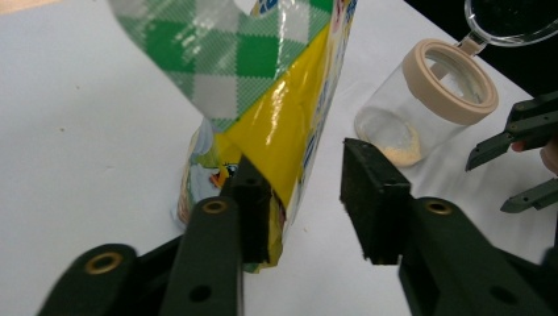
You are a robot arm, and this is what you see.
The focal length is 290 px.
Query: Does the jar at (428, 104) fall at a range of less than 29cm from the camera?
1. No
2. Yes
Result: 2. Yes
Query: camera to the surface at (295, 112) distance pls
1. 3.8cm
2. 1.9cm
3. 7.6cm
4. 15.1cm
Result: 3. 7.6cm
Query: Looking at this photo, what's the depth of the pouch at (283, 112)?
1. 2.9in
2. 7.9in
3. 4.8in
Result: 1. 2.9in
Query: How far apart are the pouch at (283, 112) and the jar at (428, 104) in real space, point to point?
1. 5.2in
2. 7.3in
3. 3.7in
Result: 2. 7.3in
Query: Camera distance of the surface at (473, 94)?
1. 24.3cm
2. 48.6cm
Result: 1. 24.3cm
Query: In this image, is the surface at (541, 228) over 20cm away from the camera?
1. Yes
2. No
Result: 1. Yes
